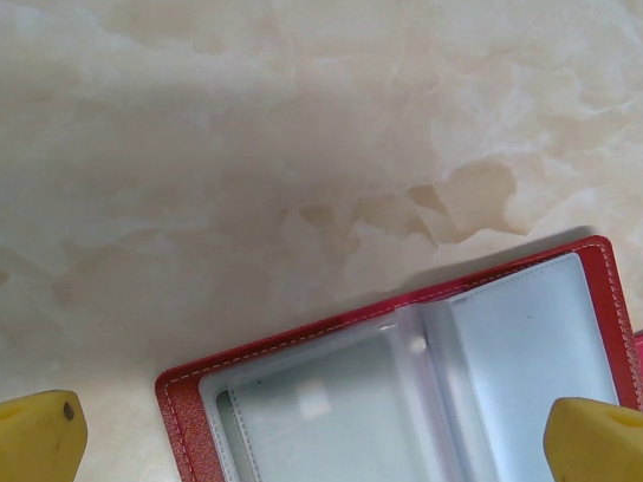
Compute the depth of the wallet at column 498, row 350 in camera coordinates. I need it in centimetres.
The camera is separated from the wallet at column 498, row 350 by 15.5 cm.
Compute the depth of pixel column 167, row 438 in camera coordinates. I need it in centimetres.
The camera is separated from pixel column 167, row 438 by 13.4 cm.
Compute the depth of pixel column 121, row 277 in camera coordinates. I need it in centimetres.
The camera is separated from pixel column 121, row 277 by 13.2 cm.
